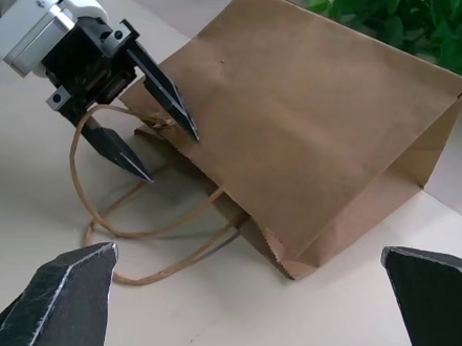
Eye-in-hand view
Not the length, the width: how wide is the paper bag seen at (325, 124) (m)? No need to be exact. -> about 0.14 meters
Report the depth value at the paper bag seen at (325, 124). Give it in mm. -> about 260 millimeters
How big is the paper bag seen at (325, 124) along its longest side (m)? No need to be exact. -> about 0.21 meters
